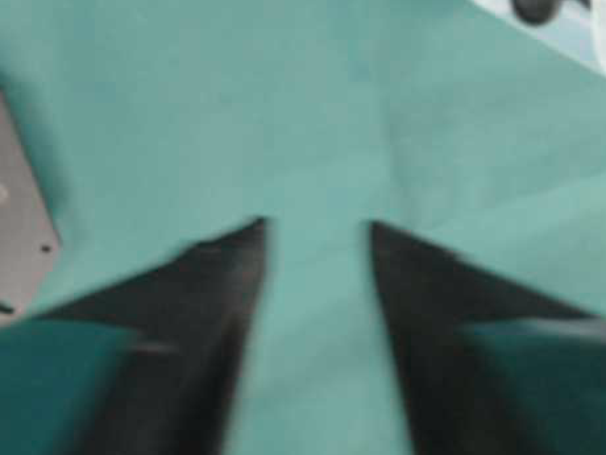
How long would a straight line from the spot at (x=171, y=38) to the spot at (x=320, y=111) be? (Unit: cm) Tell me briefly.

Roughly 8.7 centimetres in a straight line.

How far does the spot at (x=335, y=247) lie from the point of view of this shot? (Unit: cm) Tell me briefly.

That's 48.4 centimetres.

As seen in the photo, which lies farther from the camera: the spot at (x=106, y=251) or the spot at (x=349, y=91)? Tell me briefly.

The spot at (x=349, y=91).

